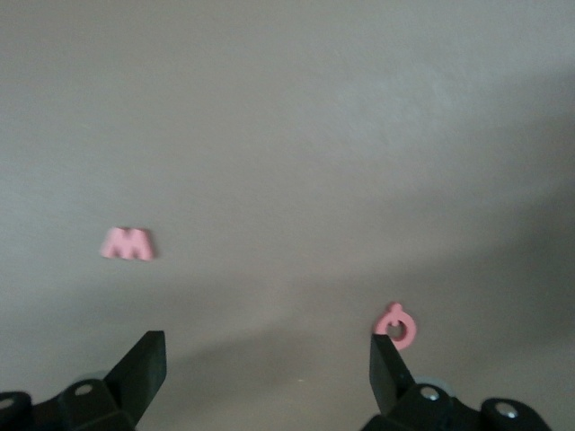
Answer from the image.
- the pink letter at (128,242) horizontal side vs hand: left
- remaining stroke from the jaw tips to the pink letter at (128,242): 10 centimeters
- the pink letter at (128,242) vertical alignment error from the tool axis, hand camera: 4 centimeters up
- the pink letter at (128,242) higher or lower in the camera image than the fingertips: higher
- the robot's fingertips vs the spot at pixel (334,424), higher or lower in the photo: higher
